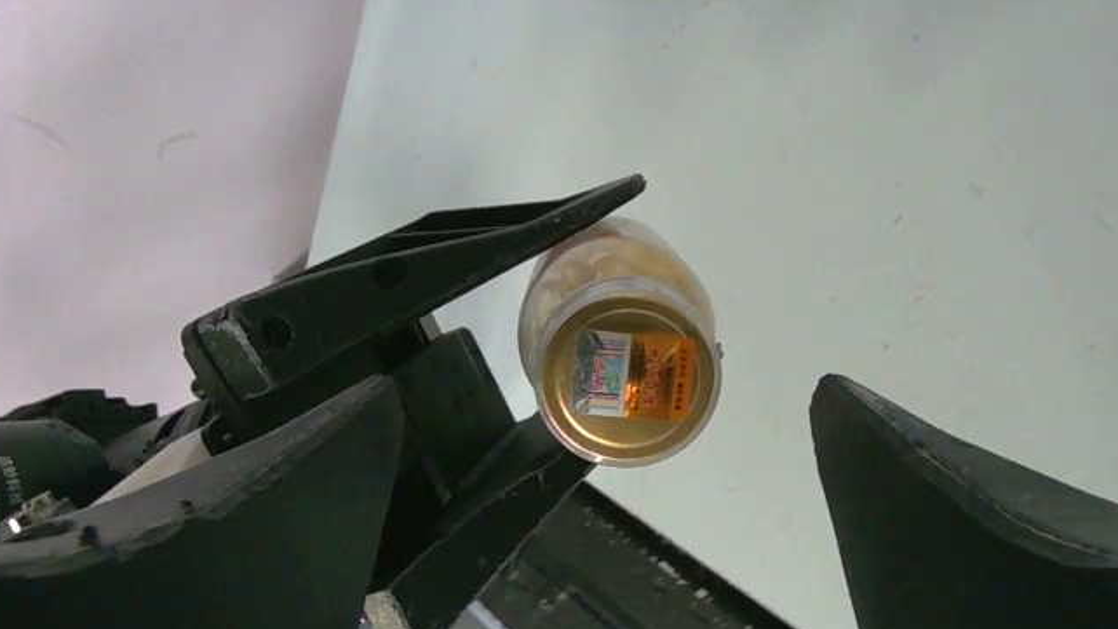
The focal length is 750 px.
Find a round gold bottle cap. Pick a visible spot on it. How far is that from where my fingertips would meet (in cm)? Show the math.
Where the fingertips would meet: pixel (606, 393), depth ≈ 14.9 cm
Round gold bottle cap: pixel (631, 359), depth ≈ 15.7 cm
Ahead = object depth − fingertip depth = 15.7 − 14.9 = 0.8 cm
Right of the fingertips ≈ 0.5 cm
Down from the fingertips ≈ -0.6 cm
Straight-line distance = √(ahead² + right² + down²) = √(0.8² + 0.5² + (-0.6)²) = 1.1 cm
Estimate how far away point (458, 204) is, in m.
0.578
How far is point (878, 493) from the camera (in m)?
0.114
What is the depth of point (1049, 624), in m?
0.070
